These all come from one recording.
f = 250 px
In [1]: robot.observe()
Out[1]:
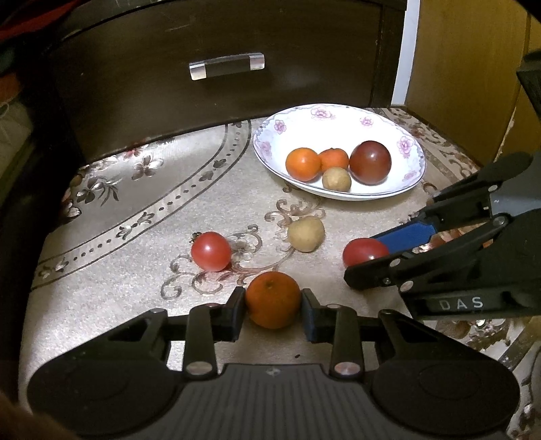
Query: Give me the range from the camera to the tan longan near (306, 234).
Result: ~0.179 meters
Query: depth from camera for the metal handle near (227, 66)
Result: ~0.241 meters
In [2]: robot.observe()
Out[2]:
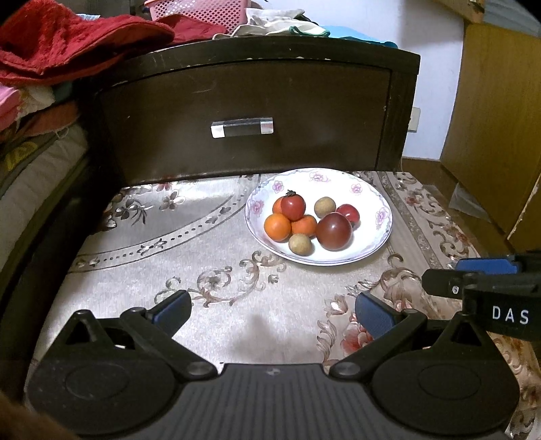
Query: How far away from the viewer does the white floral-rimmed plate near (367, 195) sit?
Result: ~0.323 meters
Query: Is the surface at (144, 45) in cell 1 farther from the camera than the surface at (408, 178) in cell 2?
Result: No
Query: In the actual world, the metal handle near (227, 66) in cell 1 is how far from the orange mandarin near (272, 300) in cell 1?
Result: ~0.259 meters
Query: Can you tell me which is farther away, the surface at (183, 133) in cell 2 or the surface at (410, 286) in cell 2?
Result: The surface at (183, 133) in cell 2
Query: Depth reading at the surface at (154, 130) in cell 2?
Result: ~0.337 meters
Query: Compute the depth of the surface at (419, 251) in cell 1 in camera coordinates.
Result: ~0.183 meters
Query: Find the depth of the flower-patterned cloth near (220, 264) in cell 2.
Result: ~0.284 meters
